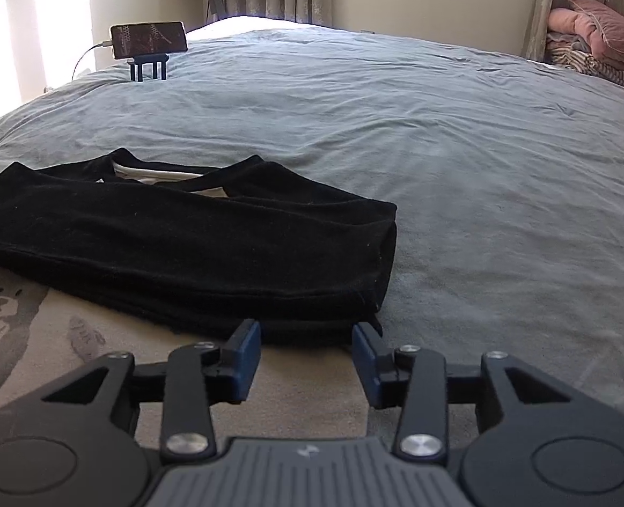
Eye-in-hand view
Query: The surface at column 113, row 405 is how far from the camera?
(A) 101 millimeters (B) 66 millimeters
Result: B
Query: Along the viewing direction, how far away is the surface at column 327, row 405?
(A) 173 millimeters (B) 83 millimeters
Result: A
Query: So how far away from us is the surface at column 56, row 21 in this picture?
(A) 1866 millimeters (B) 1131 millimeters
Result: B
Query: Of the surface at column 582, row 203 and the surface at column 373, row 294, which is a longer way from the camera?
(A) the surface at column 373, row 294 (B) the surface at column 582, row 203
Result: B
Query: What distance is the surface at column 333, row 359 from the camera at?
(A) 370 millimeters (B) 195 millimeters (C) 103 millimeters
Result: B
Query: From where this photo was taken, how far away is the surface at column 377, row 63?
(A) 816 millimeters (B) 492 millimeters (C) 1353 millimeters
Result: A
